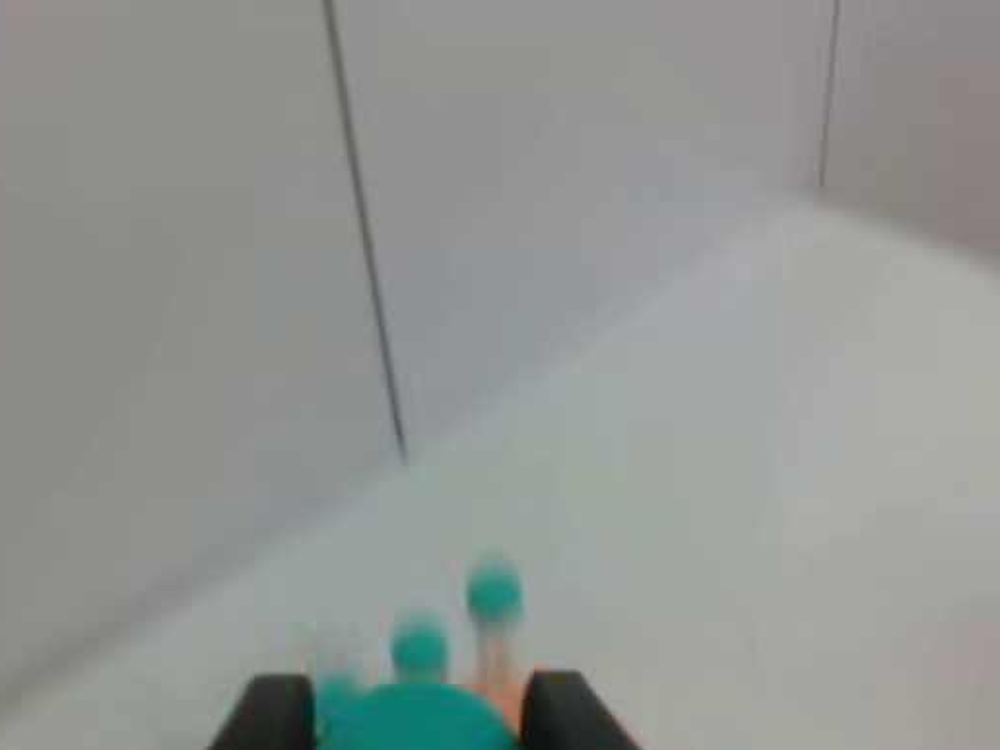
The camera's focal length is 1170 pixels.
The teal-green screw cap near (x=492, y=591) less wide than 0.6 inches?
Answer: No.
